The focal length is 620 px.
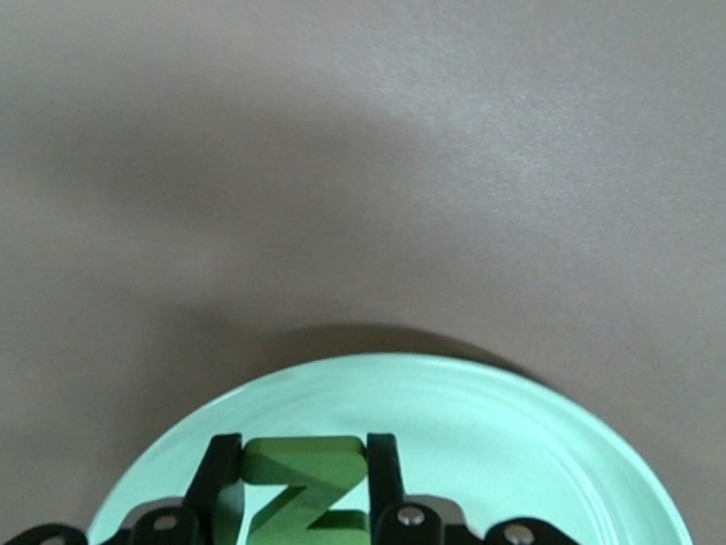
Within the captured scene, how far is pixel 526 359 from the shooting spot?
0.207 metres

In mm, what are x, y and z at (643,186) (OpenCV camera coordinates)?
(87, -27, 195)

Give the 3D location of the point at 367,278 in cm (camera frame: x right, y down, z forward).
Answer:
(0.1, 0.2, 19.8)

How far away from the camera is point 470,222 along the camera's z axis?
0.195 metres

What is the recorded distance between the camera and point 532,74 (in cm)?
18.6

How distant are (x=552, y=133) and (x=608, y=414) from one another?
0.314ft

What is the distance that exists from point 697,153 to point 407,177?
0.090 meters

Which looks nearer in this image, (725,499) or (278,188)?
(278,188)

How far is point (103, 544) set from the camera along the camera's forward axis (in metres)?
0.118

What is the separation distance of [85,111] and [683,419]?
0.218 meters

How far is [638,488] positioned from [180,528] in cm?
14.7

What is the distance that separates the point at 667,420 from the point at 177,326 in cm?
16.6

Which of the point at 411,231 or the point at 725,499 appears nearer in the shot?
the point at 411,231

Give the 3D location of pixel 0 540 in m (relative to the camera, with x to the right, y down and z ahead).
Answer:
(-0.127, 0.094, 0.216)

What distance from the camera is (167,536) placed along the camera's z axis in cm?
11.3

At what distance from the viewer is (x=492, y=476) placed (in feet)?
0.692

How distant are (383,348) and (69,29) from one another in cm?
13.8

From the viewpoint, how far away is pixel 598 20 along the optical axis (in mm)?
182

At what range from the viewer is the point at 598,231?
0.648 ft

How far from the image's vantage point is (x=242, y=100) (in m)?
0.185

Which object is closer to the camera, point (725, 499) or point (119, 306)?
point (119, 306)
